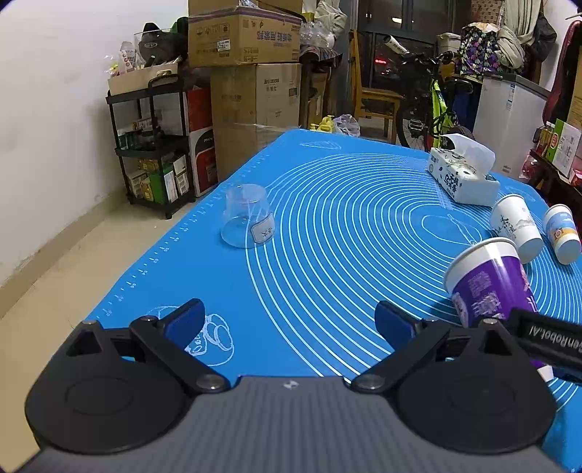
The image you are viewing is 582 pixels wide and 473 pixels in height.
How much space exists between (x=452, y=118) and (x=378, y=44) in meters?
2.06

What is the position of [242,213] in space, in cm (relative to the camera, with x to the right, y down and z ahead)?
(-4.9, -2.4, 26.5)

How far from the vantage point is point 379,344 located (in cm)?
19.1

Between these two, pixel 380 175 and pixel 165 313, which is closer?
pixel 165 313

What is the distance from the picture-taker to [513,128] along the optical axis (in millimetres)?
1019

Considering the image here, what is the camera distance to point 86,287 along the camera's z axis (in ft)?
2.51

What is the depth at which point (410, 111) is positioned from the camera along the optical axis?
1.51 metres

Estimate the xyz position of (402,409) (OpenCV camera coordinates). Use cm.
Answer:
(2.4, 3.7, 4.7)

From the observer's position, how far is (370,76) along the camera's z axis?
2.53m

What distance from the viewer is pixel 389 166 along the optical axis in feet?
1.56

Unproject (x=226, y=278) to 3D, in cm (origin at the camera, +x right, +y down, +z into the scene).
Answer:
(-6.0, 3.7, 24.3)

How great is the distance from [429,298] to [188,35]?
3.699 ft

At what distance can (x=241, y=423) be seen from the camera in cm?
4.5

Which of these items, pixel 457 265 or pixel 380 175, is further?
pixel 380 175

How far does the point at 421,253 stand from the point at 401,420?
0.27 metres

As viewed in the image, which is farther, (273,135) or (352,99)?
(352,99)

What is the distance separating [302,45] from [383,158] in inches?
38.41

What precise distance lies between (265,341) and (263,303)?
0.119 feet

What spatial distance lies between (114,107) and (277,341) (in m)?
1.22

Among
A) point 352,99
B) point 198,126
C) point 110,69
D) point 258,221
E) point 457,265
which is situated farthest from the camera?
point 352,99

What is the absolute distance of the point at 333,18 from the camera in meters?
1.38

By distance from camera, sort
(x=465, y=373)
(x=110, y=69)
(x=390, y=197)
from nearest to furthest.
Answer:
(x=465, y=373) → (x=390, y=197) → (x=110, y=69)

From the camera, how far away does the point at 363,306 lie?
0.725 ft
